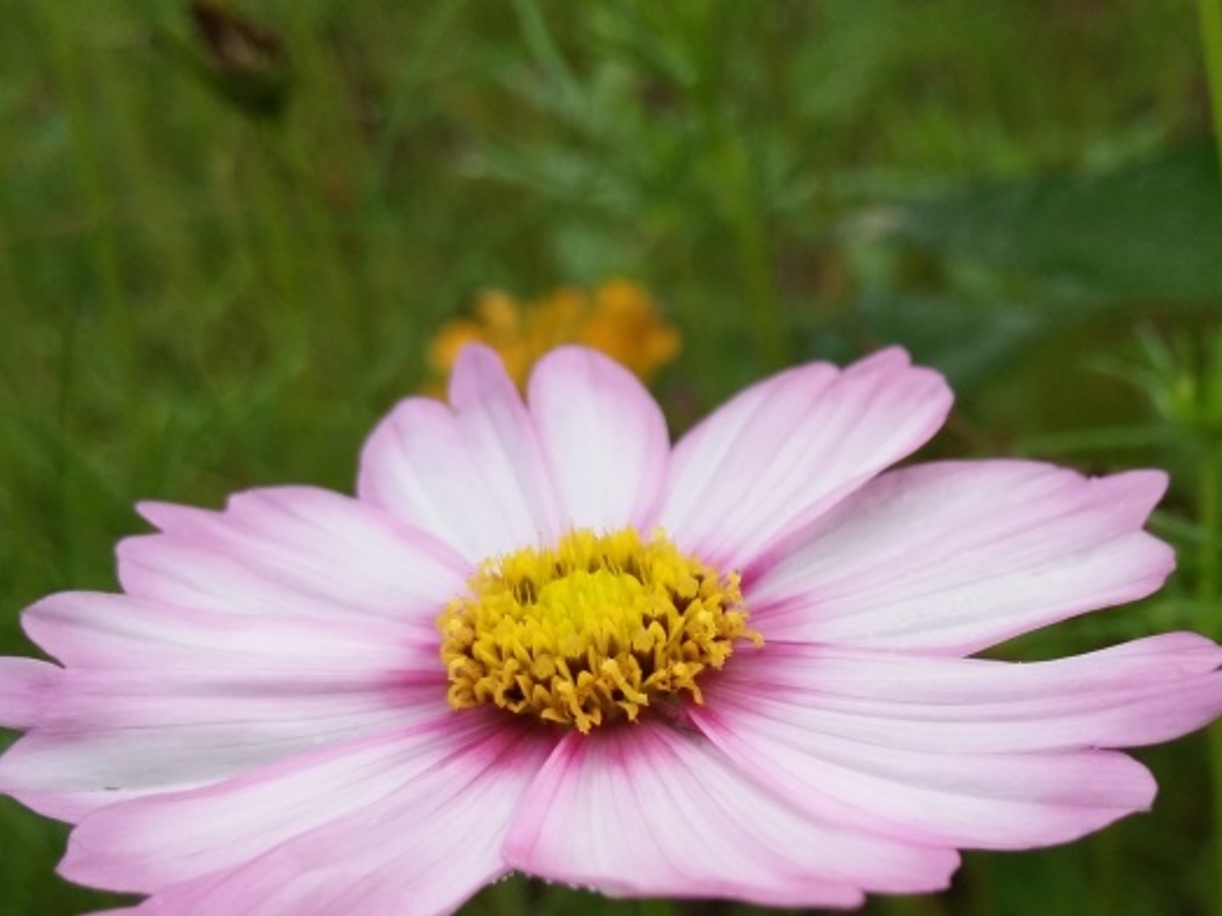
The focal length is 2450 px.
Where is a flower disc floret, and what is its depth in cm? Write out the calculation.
Location: (592, 629)
Edges: (440, 648), (744, 608)
Size in the image = √((744 - 440)² + (648 - 608)²) = 307 px
True size ≈ 1.9 cm
Depth = focal length · true size / size in the image = 2450 · 1.9 / 307 = 15.2 cm
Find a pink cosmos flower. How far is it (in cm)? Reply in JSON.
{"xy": [585, 671], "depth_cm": 14.6}
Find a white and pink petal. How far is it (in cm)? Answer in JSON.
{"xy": [968, 734], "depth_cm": 13.5}
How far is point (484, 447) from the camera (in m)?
0.169
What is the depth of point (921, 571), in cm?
14.8
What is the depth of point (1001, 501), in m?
0.147
